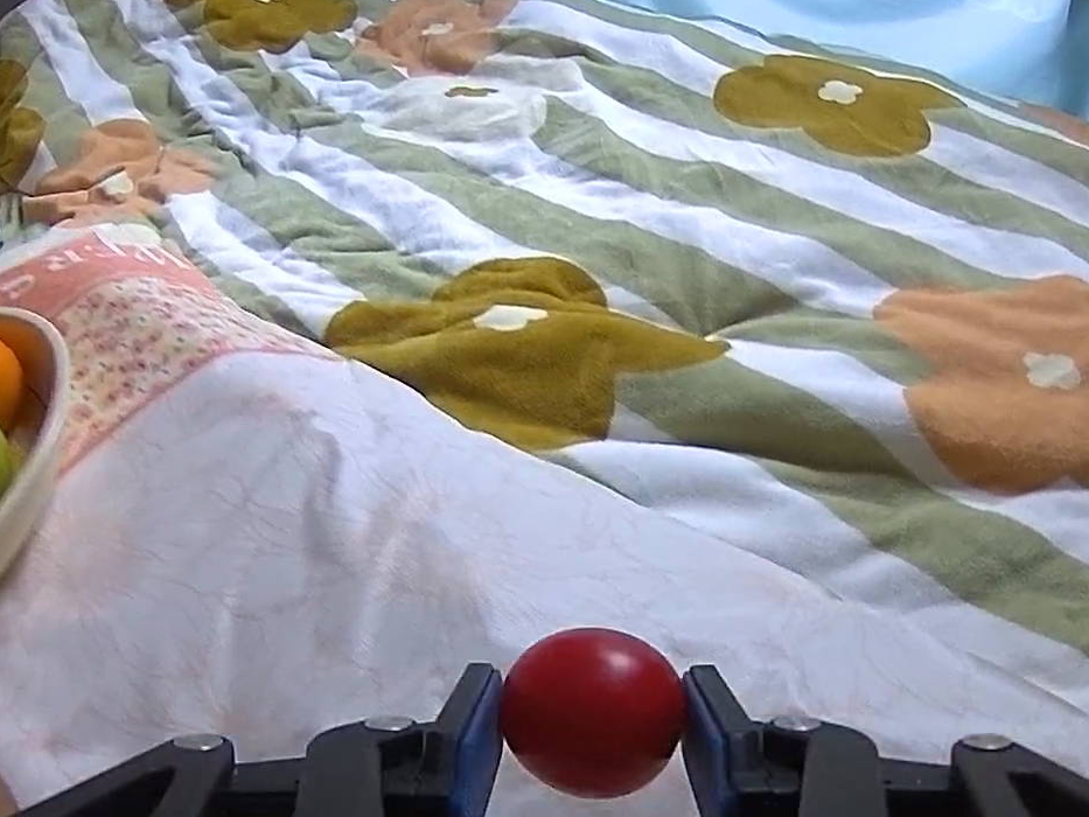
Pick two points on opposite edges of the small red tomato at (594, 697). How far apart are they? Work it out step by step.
True span ≈ 2.8 cm
Edges: (594, 627), (594, 798)
Apparent span = 798 - 627 = 171 px
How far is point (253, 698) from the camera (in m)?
0.227
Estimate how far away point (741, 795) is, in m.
0.097
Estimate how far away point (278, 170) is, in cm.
89.6
